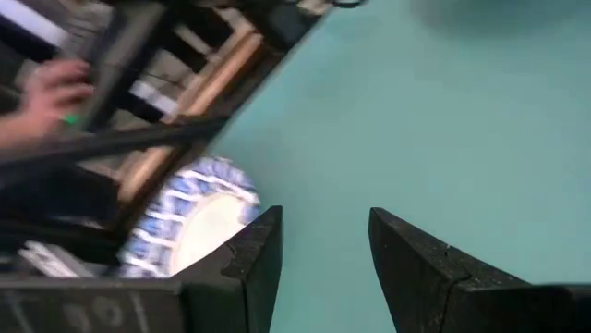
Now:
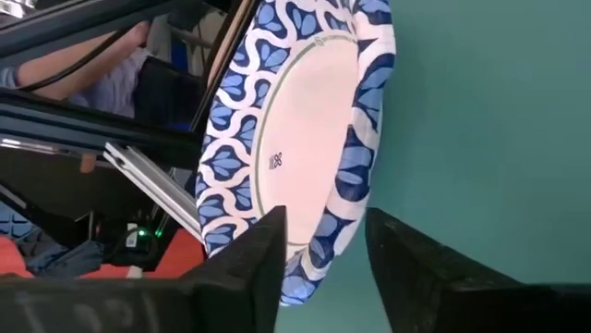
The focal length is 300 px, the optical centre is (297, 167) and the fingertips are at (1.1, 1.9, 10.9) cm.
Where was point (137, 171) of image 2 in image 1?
[60, 265]
